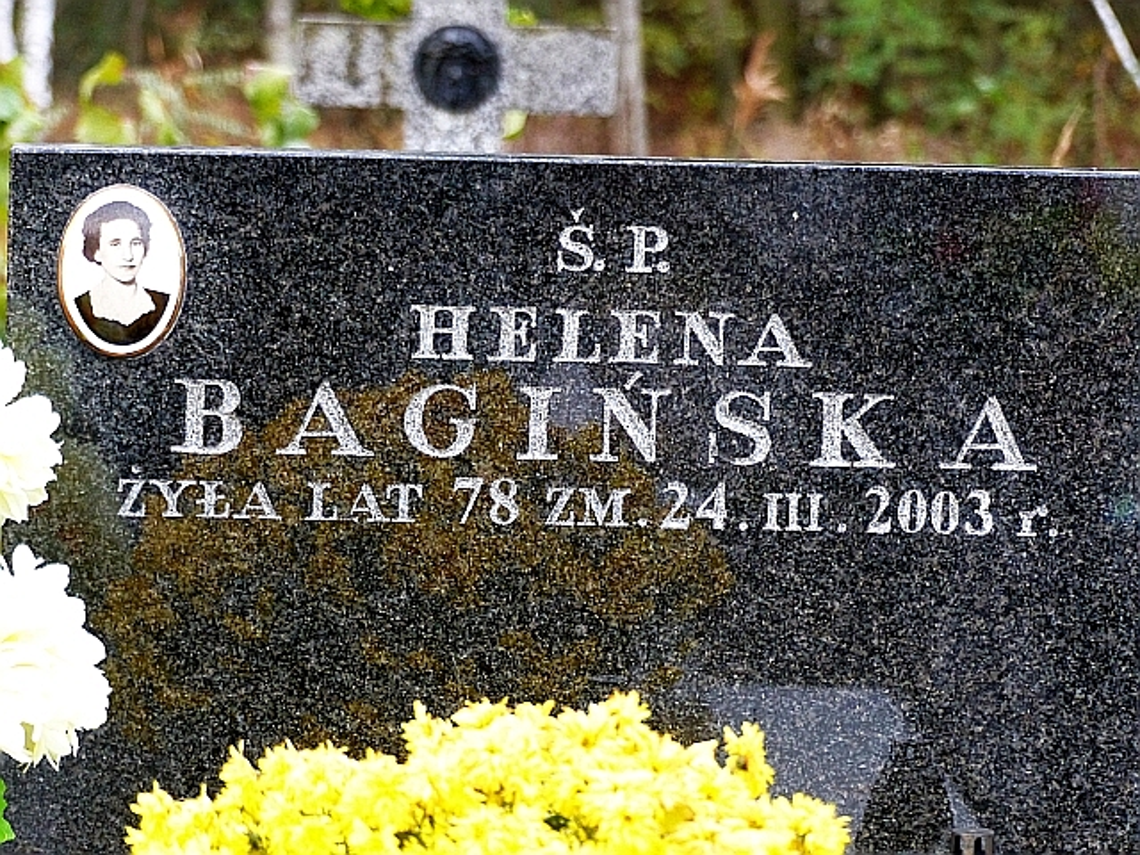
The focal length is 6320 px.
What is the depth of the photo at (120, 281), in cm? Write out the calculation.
Opposite edges: (120, 184), (120, 356)
Actual size ≈ 12.0 cm
Apparent size = 356 - 184 = 172 px
Distance from the camera = focal length · actual size / apparent size = 6320 · 12.0 / 172 = 440.9 cm
